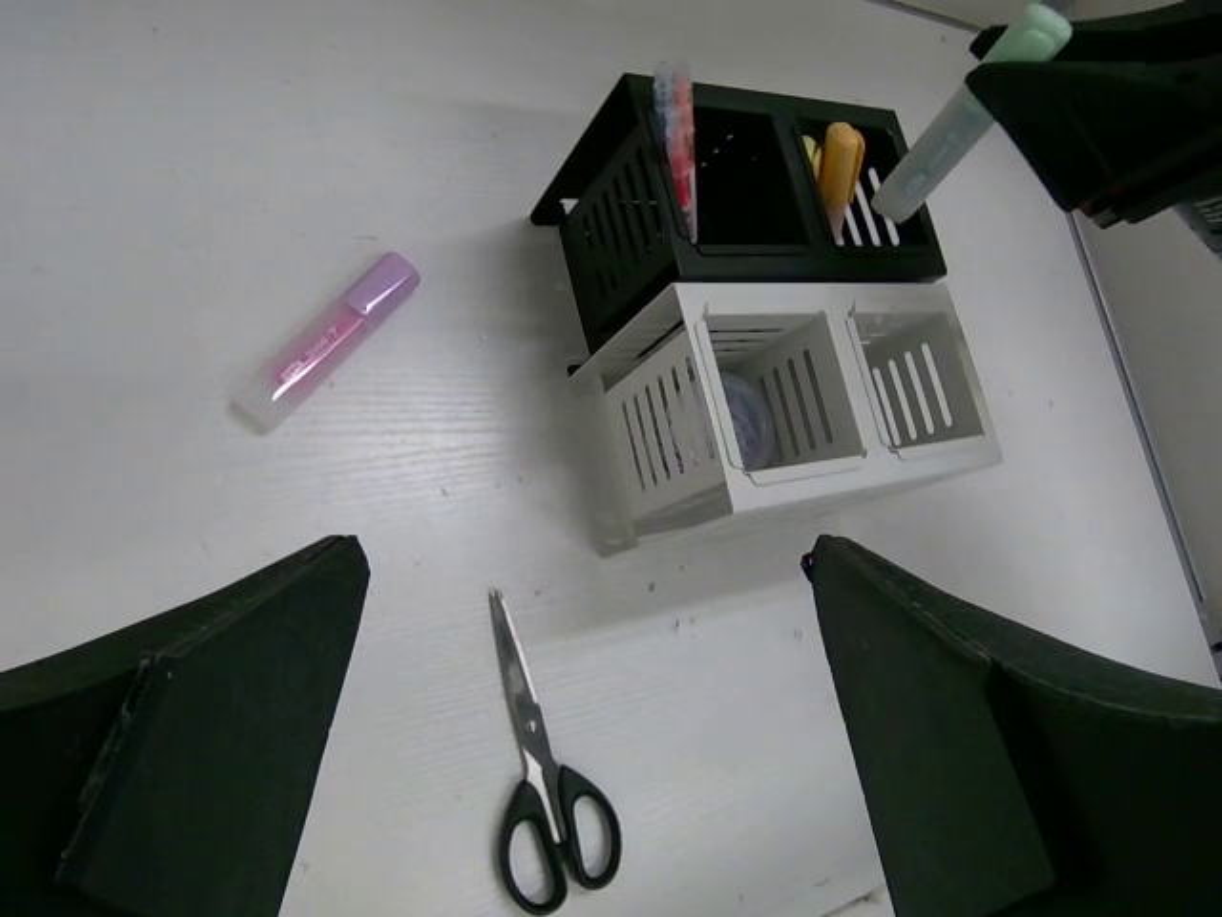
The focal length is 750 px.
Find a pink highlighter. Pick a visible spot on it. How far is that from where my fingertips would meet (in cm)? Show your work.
Where the fingertips would meet: pixel (587, 551), depth ≈ 14.9 cm
Pink highlighter: pixel (294, 373), depth ≈ 36.9 cm
Ahead = object depth - fingertip depth = 36.9 - 14.9 = 22.0 cm
Right of the fingertips ≈ -15.4 cm
Down from the fingertips ≈ -6.4 cm
Straight-line distance = sqrt(ahead^2 + right^2 + down^2) = sqrt(22.0^2 + (-15.4)^2 + (-6.4)^2) = 27.6 cm
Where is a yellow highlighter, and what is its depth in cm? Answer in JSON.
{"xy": [842, 148], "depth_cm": 40.0}
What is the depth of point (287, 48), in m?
0.415
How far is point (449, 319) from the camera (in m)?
0.418
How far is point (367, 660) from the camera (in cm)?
35.6
